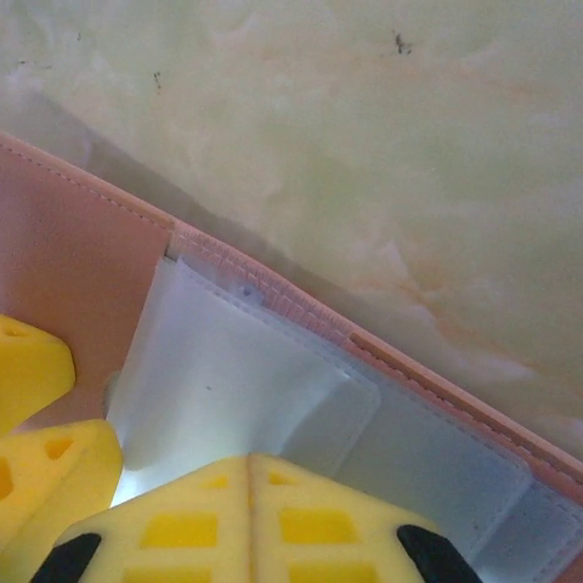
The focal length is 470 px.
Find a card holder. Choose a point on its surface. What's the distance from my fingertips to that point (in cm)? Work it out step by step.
Where the fingertips would meet: pixel (247, 477), depth ~ 9.3 cm
Card holder: pixel (237, 381), depth ~ 9.8 cm
Ahead = object depth - fingertip depth = 9.8 - 9.3 = 0.5 cm
Right of the fingertips ~ -0.2 cm
Down from the fingertips ~ -1.8 cm
Distance = sqrt(ahead**2 + right**2 + down**2) = sqrt(0.5**2 + (-0.2)**2 + (-1.8)**2) = 1.9 cm
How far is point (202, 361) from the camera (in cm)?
10.2
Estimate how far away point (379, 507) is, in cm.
6.9
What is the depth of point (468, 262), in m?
0.076
